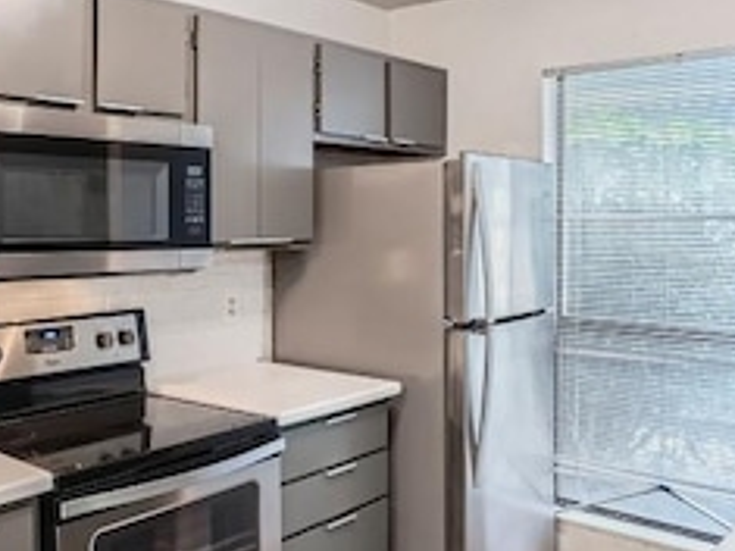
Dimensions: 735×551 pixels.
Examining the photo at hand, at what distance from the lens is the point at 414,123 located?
374cm

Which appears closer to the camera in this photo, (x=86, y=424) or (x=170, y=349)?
(x=86, y=424)

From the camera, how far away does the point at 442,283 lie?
10.0 ft

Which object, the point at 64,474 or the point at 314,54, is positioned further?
the point at 314,54

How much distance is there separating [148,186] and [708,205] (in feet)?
6.83

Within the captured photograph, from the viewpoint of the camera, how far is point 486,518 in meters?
3.22

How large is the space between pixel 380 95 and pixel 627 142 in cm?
97

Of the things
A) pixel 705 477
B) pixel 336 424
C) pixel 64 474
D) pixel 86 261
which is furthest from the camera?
pixel 705 477

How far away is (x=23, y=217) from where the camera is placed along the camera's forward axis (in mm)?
2111

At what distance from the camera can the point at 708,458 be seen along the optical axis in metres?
3.54

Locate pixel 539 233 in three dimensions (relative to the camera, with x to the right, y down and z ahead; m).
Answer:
(0.63, -0.18, 3.50)

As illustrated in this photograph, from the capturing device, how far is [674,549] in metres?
3.52

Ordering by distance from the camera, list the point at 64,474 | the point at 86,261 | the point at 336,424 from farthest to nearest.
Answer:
the point at 336,424
the point at 86,261
the point at 64,474

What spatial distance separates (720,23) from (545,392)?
152 cm

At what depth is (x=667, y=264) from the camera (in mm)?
3511

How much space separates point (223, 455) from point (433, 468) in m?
0.99

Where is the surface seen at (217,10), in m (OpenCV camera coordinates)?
(-0.56, -0.96, 2.98)

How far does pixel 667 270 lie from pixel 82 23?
2364 mm

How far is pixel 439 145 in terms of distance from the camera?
12.9ft

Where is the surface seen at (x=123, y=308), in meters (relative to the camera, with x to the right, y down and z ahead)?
(-0.85, 0.11, 2.84)

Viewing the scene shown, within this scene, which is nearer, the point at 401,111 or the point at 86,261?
the point at 86,261

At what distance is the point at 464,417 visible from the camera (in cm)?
310

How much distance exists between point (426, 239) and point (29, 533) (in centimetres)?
170
